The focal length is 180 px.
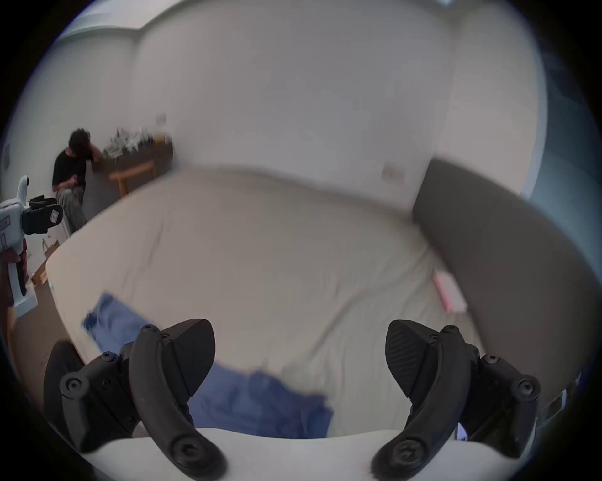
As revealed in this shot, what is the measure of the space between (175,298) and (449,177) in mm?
1399

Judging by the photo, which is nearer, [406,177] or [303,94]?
[303,94]

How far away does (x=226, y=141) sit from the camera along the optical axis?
4.039 feet

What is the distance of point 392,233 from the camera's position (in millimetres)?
947

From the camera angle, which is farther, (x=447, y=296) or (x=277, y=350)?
(x=447, y=296)

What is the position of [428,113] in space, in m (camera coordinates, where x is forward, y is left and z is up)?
(0.840, -0.915, 0.913)

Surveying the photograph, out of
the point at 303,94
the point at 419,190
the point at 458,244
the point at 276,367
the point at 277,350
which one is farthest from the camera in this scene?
the point at 419,190

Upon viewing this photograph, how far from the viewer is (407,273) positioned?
66.9 cm

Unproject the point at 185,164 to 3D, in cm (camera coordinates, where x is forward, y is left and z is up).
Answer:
(139.1, 112.4, 74.5)

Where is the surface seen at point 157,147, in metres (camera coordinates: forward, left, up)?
(1.140, 1.328, 0.866)

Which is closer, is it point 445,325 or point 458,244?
point 445,325

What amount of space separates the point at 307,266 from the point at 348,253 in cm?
20.8

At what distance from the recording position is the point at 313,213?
94.9cm

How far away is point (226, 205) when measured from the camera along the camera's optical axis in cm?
86.9

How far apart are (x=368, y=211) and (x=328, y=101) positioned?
81.8 centimetres

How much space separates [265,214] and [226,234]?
0.792ft

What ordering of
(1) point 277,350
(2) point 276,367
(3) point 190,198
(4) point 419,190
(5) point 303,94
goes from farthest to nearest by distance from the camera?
(4) point 419,190
(5) point 303,94
(3) point 190,198
(1) point 277,350
(2) point 276,367

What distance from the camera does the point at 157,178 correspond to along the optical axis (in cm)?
144.1

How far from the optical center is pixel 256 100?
1021 millimetres

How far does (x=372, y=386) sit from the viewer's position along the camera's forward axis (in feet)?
1.01

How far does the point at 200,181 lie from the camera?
43.52 inches

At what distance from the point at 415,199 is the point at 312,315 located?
1.26 meters

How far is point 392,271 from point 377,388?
1.541ft
